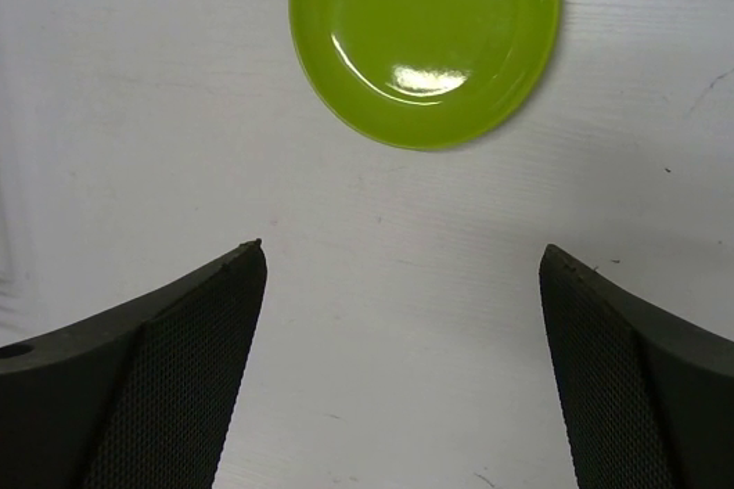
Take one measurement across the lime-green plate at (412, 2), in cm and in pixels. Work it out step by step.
Real span ~ 15.0 cm
Opposite edges: (290, 2), (558, 2)
Span in the image = 558 - 290 = 268 px
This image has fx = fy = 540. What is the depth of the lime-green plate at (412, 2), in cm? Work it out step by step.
Depth = focal length * real span / span in the image = 540 * 15.0 / 268 = 30.2 cm
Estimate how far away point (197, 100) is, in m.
0.365
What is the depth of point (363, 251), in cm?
35.2
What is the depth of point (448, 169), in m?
0.321
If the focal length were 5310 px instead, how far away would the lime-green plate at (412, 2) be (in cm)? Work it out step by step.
Depth = focal length * real span / span in the image = 5310 * 15.0 / 268 = 297.2 cm
